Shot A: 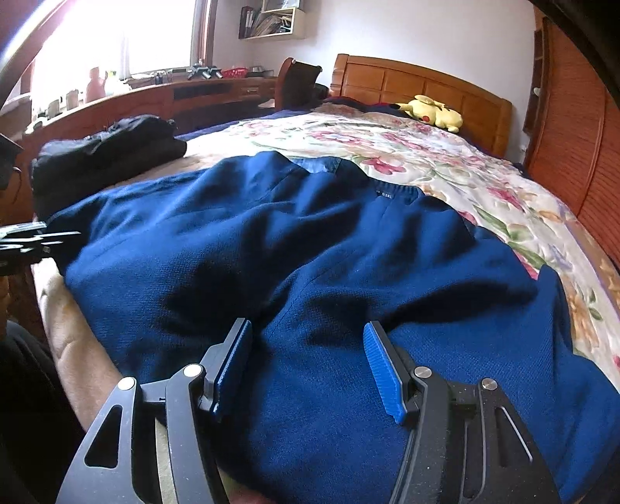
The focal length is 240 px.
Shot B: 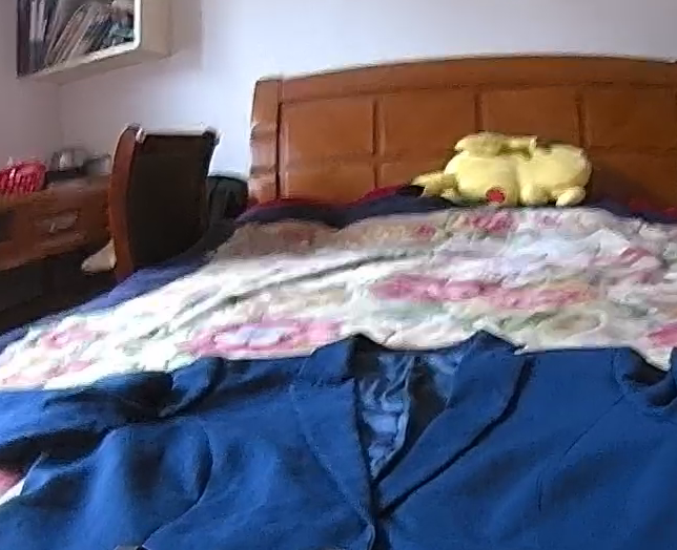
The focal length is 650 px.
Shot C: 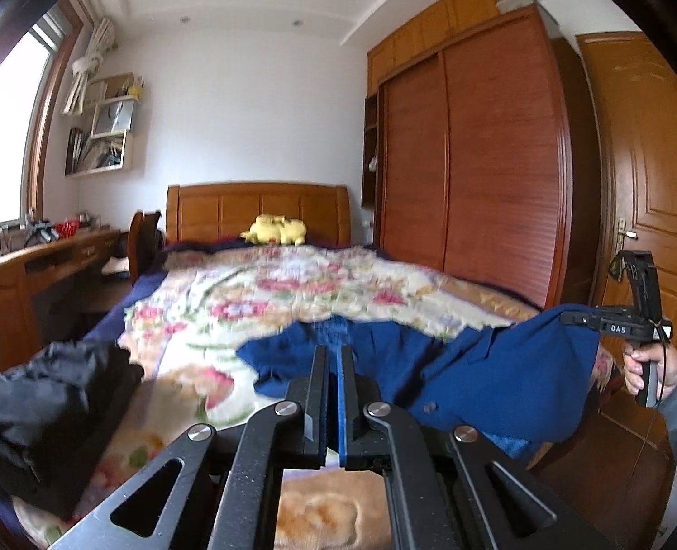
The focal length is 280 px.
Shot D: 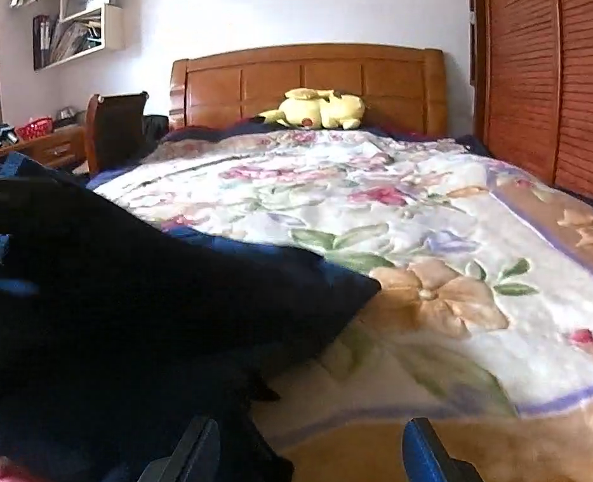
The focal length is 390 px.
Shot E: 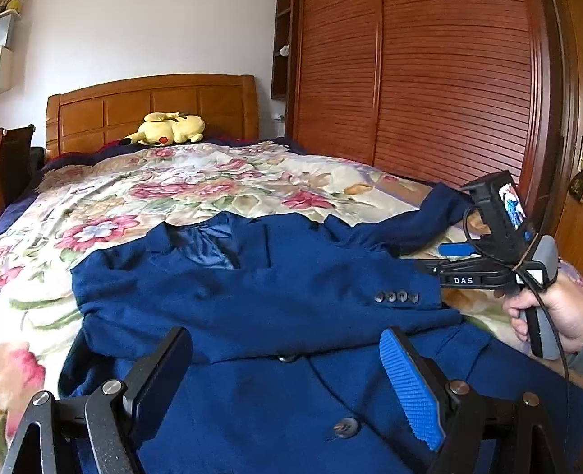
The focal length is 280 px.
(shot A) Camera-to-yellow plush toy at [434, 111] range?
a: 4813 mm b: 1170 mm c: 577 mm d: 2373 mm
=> b: 1170 mm
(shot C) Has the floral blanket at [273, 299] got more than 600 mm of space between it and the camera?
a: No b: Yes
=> b: Yes
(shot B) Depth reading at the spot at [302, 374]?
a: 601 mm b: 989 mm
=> a: 601 mm
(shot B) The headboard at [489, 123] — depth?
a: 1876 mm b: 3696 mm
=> a: 1876 mm
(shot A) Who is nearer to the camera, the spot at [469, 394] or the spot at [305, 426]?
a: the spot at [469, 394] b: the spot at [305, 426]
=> a: the spot at [469, 394]
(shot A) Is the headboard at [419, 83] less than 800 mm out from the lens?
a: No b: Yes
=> a: No
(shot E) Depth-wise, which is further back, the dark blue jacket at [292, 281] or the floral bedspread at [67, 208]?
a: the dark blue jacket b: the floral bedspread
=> b: the floral bedspread
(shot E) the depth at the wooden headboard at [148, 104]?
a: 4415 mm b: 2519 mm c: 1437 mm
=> c: 1437 mm
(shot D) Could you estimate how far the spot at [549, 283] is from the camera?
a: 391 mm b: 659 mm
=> a: 391 mm
